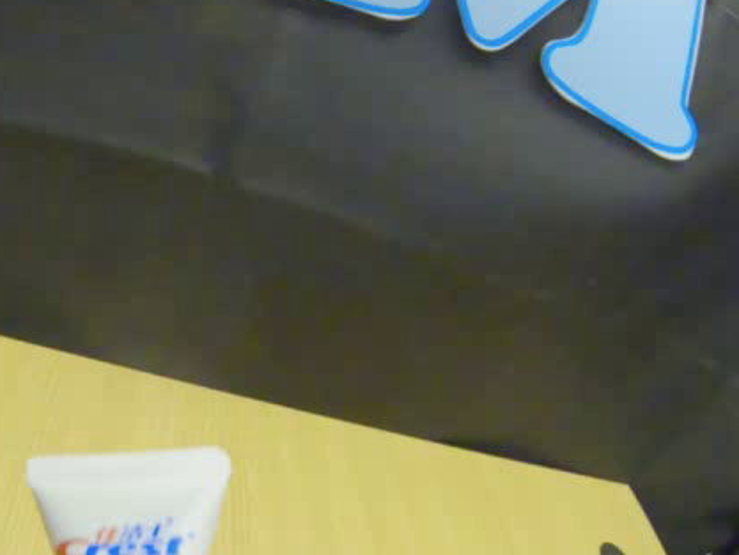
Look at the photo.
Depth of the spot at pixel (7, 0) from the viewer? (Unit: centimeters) 34.4
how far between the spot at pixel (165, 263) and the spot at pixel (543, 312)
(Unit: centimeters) 38.0
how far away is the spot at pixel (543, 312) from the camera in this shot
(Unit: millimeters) 574
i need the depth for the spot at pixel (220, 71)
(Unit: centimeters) 41.5
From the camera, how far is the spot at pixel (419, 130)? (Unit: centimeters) 46.8
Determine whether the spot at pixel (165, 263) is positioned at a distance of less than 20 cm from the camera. No.
